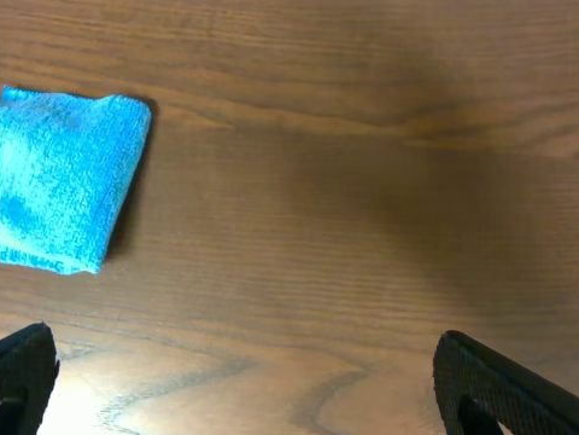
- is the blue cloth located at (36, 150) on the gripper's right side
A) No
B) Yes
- A
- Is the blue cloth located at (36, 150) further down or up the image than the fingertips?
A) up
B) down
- A
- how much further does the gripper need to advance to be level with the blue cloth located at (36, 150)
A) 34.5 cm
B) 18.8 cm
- B
